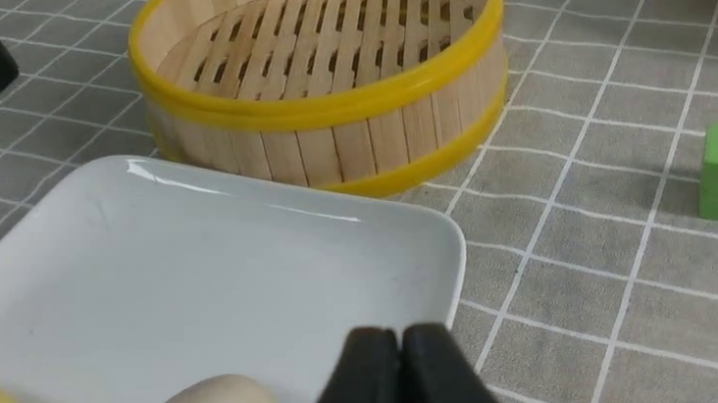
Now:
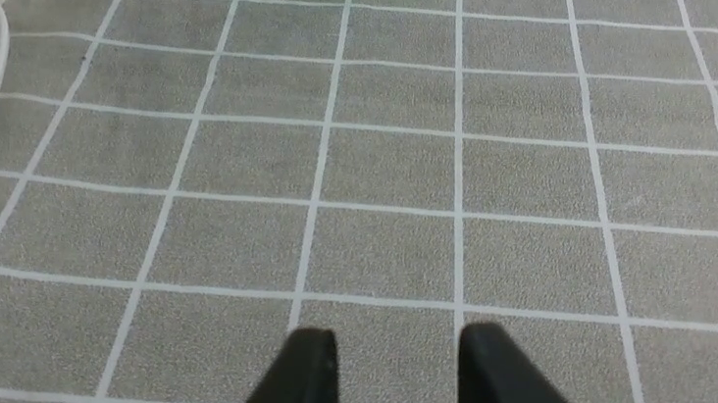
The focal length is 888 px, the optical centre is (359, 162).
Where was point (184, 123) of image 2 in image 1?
[601, 347]
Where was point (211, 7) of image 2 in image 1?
[625, 231]
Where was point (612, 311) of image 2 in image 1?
out of view
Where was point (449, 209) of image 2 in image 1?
out of view
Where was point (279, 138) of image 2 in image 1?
[689, 377]
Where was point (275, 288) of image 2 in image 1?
out of view
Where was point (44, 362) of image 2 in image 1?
out of view
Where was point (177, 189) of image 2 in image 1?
out of view
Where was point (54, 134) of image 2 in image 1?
[492, 341]
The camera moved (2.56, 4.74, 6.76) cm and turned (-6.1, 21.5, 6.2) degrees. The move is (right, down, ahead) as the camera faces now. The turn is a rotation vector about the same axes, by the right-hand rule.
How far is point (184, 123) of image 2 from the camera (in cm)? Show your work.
Same point in image 1: (601, 347)
Lens distortion: small
Corrected for the turn = (601, 347) rotated by (6.1, -21.5, -6.2) degrees = (274, 237)
Parallax in y = 237 - 123 = 114 px
Pixels from centre = 237 - 162 = 75 px
Depth = (focal length × move down - pixels from centre × move ahead) / parallax = (888 × 4.74 - 75 × 6.76) / 114 = (4209.12 - 507) / 114 = 3702.12 / 114 = 32.5 cm
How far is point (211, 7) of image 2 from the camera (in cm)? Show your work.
Same point in image 1: (625, 231)
Lens distortion: small
Corrected for the turn = (625, 231) rotated by (6.1, -21.5, -6.2) degrees = (285, 124)
Parallax in y = 124 - 7 = 117 px
Pixels from centre = 124 - 162 = -38 px
Depth = (focal length × move down - pixels from centre × move ahead) / parallax = (888 × 4.74 - (-38) × 6.76) / 117 = (4209.12 - (-256.88)) / 117 = 4466 / 117 = 38.2 cm
